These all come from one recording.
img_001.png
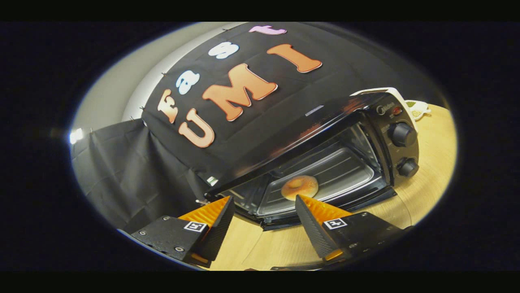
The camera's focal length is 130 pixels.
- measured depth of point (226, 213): 10.7cm.
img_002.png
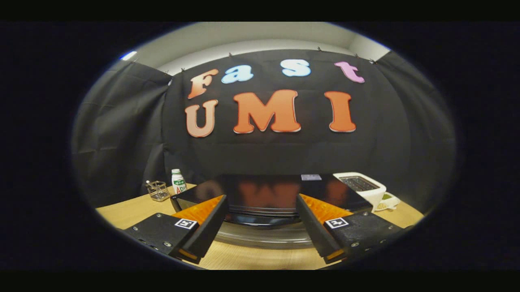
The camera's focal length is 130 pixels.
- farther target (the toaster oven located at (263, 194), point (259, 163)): Point (259, 163).
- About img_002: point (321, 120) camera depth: 58.8cm.
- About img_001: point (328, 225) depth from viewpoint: 6.6cm.
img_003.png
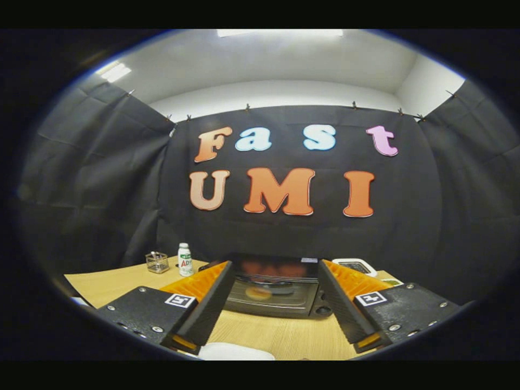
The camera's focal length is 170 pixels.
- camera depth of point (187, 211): 99.8cm.
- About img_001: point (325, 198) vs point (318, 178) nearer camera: Point (325, 198).
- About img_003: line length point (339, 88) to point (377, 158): 147.4cm.
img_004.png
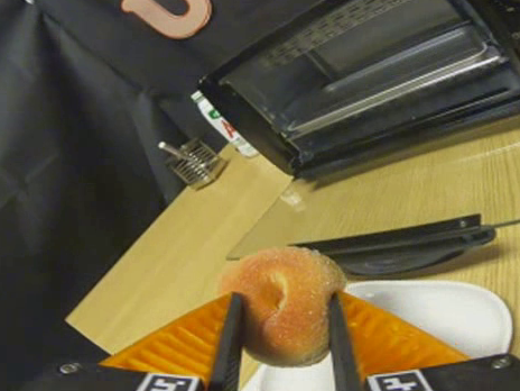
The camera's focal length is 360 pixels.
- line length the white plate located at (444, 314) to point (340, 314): 9.1cm.
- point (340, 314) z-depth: 12.6cm.
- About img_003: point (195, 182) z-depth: 100.5cm.
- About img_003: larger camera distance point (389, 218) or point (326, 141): Point (326, 141).
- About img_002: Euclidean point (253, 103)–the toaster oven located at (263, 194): 54.0cm.
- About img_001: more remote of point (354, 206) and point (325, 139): Point (354, 206).
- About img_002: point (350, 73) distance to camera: 52.2cm.
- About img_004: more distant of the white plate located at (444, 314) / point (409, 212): Point (409, 212).
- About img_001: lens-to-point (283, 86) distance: 54.5cm.
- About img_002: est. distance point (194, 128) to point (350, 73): 106.3cm.
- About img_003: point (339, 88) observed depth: 150.4cm.
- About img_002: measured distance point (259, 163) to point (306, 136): 28.3cm.
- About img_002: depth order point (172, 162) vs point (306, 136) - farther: Point (172, 162).
